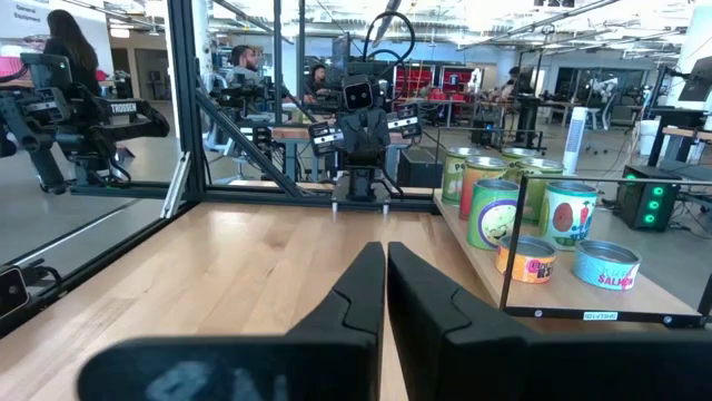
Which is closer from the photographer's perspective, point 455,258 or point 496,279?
point 496,279

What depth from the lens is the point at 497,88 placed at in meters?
4.921

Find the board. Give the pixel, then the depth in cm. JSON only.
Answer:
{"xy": [579, 295], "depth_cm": 38.2}

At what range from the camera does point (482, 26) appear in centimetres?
479.4

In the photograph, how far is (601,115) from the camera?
486.1 centimetres

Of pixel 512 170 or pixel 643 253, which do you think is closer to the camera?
pixel 512 170

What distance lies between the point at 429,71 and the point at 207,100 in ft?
15.083

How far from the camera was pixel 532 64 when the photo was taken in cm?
490.1

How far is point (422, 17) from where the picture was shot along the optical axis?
187.50 inches

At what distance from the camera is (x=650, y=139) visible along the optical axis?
3.899 metres

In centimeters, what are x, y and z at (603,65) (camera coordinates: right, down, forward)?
(334.5, -178.5, 478.5)

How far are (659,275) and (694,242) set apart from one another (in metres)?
0.978

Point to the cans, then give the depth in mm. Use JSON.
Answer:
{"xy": [496, 214], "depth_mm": 475}

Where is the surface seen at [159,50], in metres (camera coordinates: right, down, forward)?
(-2.445, -1.836, 4.447)

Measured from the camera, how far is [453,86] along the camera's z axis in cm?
491.9

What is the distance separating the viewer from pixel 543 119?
16.745ft

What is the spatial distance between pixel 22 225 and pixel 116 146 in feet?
8.187

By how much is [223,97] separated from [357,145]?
5.381 feet

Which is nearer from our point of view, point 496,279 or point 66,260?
point 496,279
